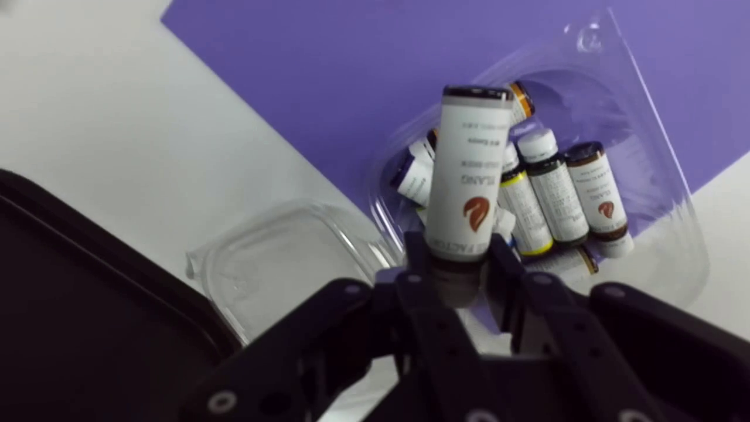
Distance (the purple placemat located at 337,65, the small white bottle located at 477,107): 15.6 cm
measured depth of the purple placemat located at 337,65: 27.3 cm
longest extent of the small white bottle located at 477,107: 6.1 cm
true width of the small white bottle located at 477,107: 2.3 cm
